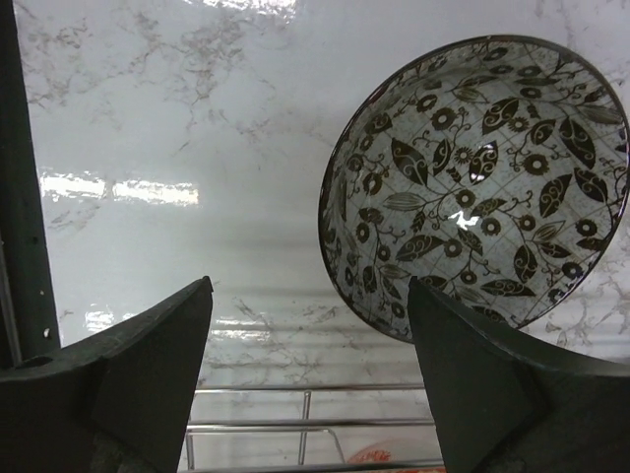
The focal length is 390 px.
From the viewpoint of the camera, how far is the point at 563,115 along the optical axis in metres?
0.144

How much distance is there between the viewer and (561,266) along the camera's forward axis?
15.9cm

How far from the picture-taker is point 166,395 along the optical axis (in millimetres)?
103

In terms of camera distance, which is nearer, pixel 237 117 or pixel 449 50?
pixel 449 50

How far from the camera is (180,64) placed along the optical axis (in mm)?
161

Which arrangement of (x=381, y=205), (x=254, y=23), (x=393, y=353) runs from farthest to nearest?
(x=393, y=353) > (x=381, y=205) > (x=254, y=23)

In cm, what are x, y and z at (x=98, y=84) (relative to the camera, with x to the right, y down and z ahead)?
(-9.0, -6.4, 16.1)

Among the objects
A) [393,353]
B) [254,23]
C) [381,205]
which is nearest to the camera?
[254,23]

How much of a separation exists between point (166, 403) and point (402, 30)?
0.549 feet

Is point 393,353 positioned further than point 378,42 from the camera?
Yes

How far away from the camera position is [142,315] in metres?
0.109

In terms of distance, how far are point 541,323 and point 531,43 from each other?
7.06 inches

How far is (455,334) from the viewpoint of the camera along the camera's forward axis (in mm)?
101

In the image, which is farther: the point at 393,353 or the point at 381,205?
the point at 393,353

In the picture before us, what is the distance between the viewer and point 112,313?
202 mm

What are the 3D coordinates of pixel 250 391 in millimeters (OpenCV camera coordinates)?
(-38, 93, 231)

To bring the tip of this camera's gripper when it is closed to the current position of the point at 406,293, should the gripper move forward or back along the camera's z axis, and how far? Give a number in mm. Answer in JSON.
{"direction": "forward", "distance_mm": 28}

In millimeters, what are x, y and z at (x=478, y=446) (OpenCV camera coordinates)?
(38, 48, 87)

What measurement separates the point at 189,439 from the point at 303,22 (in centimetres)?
24.3

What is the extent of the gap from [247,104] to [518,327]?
15.1 centimetres

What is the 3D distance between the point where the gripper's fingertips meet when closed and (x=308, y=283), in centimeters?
5.8

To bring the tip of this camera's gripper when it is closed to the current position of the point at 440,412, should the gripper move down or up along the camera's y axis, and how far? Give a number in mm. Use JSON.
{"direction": "down", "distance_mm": 31}

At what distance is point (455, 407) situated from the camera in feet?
0.330

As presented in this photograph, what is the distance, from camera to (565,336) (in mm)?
242

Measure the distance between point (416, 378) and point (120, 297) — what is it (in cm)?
18.0

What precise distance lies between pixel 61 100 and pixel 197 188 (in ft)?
0.216

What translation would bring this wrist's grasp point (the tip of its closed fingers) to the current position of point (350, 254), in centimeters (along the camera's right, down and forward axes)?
(1.8, -1.3, 1.3)
